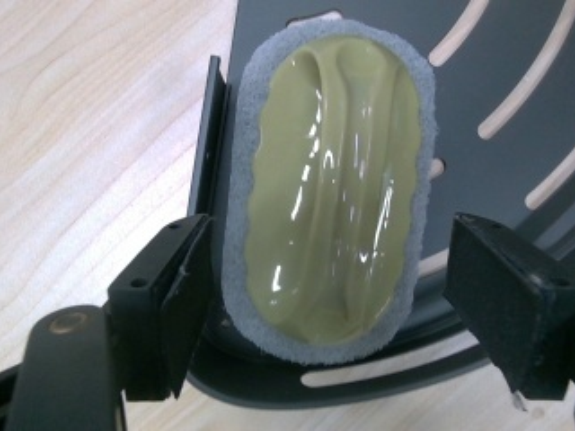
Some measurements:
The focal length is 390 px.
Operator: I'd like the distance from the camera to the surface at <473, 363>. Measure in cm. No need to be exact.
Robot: 15 centimetres
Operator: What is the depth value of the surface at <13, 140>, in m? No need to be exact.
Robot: 0.17 metres
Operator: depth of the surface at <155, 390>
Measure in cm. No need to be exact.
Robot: 7 centimetres
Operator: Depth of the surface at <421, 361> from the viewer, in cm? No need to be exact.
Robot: 19 centimetres
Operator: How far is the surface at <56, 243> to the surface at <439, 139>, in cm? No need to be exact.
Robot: 18 centimetres
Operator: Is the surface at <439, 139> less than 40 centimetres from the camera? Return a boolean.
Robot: true
